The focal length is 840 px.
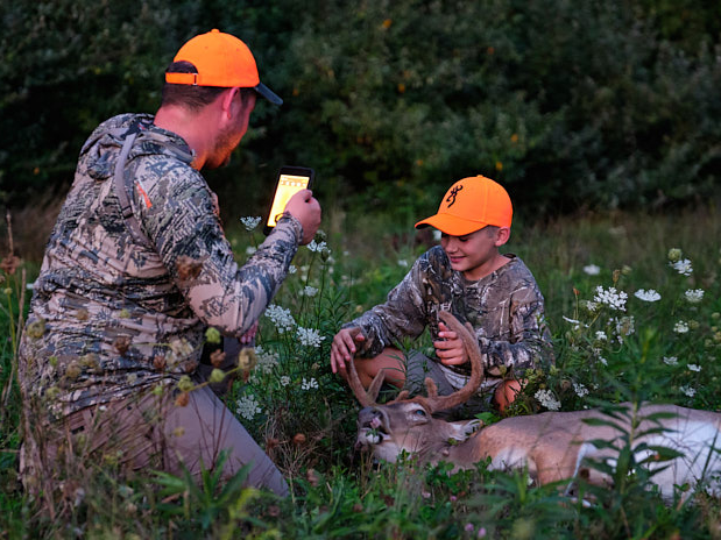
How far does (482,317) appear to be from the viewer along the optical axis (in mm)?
4245

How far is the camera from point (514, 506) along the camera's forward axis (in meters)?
2.56

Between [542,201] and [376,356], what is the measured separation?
861cm

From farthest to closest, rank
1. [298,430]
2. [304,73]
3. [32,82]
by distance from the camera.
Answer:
[304,73] → [32,82] → [298,430]

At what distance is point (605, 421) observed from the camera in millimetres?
2475

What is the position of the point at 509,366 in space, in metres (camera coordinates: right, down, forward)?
(0.68, 0.44, 3.85)

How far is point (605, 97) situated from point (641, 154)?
1041mm

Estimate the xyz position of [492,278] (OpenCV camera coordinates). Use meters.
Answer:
(0.67, 0.04, 4.25)

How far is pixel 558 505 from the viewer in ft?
8.71

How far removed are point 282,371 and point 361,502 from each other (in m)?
1.23

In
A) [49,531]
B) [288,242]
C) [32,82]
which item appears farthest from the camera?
[32,82]

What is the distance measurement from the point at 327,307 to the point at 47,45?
6.44 m

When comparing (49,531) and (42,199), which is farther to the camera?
(42,199)

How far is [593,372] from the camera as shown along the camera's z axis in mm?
3820

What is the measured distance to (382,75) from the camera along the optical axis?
11248 millimetres

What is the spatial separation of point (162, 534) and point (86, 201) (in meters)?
1.23

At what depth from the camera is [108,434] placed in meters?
2.92

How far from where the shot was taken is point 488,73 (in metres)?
12.1

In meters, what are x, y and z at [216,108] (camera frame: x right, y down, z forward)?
(-0.56, -0.62, 3.24)

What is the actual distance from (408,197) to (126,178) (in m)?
9.17

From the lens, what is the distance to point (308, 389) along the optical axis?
3893 millimetres

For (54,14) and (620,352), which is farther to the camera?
(54,14)

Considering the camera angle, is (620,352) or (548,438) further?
(620,352)
